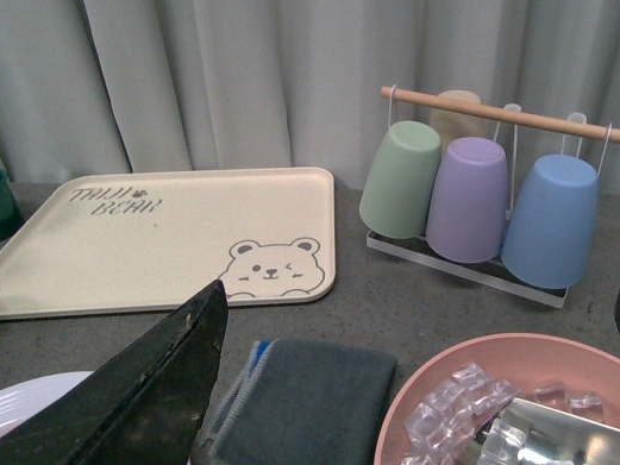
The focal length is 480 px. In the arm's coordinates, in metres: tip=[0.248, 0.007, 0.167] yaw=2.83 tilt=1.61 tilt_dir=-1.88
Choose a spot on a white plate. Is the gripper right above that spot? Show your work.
White plate: at (17, 403)
Spot straight below the gripper: below the image
Offset right in the image ≈ -0.286 m
Offset up in the image ≈ 0.163 m
Image right, in the arm's axes = (cos(yaw), sin(yaw)) = (cos(2.83), sin(2.83)) = (-0.952, 0.307)
Image up, in the arm's axes = (-sin(yaw), cos(yaw)) = (-0.307, -0.952)
Move = offset right × image right + offset up × image up = -0.286 × (-0.952, 0.307) + 0.163 × (-0.307, -0.952) = (0.222, -0.243) m
New position = tip + move = (0.248, 0.007) + (0.222, -0.243) = (0.470, -0.236) m
Length of the move = √(0.222² + (-0.243)²) = 0.329 m
Lined up (within 0.02 m)? 0.329 ≥ 0.02, so no
